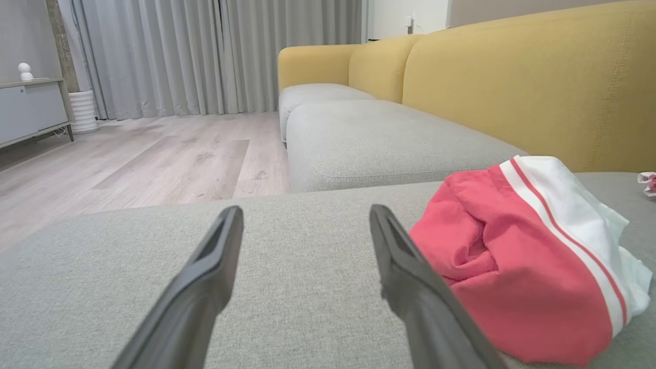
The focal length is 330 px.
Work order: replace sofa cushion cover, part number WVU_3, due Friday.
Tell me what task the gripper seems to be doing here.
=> Picking up crumpled clothing
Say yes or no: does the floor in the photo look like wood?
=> Yes, it does
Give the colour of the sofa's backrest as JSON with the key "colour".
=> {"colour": "yellow"}
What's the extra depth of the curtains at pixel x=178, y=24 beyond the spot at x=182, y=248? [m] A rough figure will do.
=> 2.87
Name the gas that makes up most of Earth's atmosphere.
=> Nitrogen
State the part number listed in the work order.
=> The part number is WVU_3.
